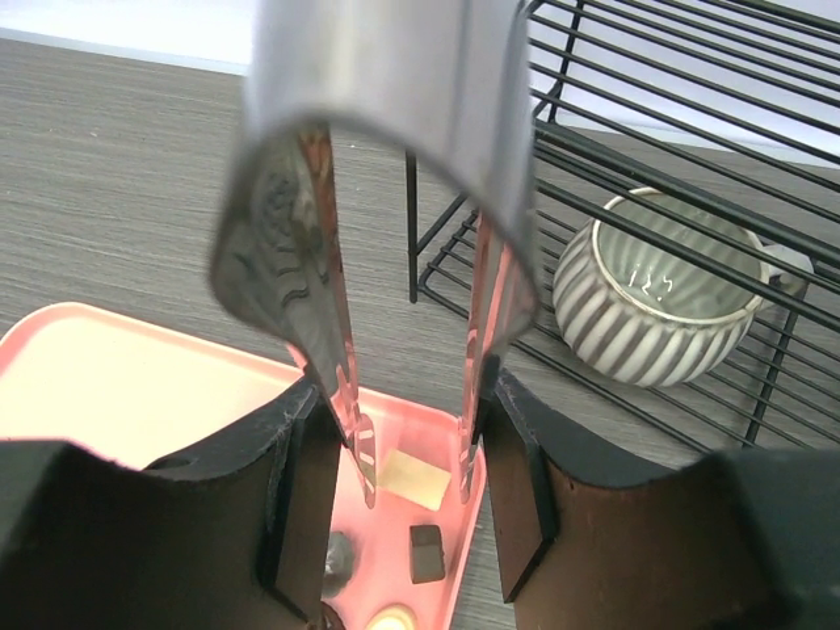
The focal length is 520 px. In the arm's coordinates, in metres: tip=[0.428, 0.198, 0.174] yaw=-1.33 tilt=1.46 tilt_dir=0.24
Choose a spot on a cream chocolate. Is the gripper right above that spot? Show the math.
Cream chocolate: at (418, 478)
Going straight down, the gripper lands at: (421, 501)
Gap right in the picture ≈ -0.002 m
Gap up in the picture ≈ 0.012 m
Picture right, in the arm's axes = (cos(yaw), sin(yaw)) = (cos(-1.33), sin(-1.33)) = (0.238, -0.971)
Picture up, in the arm's axes = (-sin(yaw), cos(yaw)) = (0.971, 0.238)
Move = gap right × picture right + gap up × picture up = -0.002 × (0.238, -0.971) + 0.012 × (0.971, 0.238) = (0.011, 0.005) m
New position = tip + move = (0.428, 0.198) + (0.011, 0.005) = (0.439, 0.203) m
Length of the move = √(0.011² + 0.005²) = 0.012 m
Lined up (within 0.02 m)? 0.012 < 0.02, so yes
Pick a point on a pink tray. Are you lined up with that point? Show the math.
Pink tray: at (118, 394)
Going straight down, the gripper lands at: (421, 501)
Gap right in the picture ≈ -0.183 m
Gap up in the picture ≈ 0.061 m
Picture right, in the arm's axes = (cos(yaw), sin(yaw)) = (cos(-1.33), sin(-1.33)) = (0.238, -0.971)
Picture up, in the arm's axes = (-sin(yaw), cos(yaw)) = (0.971, 0.238)
Move = gap right × picture right + gap up × picture up = -0.183 × (0.238, -0.971) + 0.061 × (0.971, 0.238) = (0.016, 0.192) m
New position = tip + move = (0.428, 0.198) + (0.016, 0.192) = (0.444, 0.390) m
Length of the move = √(0.016² + 0.192²) = 0.193 m
Lined up (within 0.02 m)? 0.193 ≥ 0.02, so no
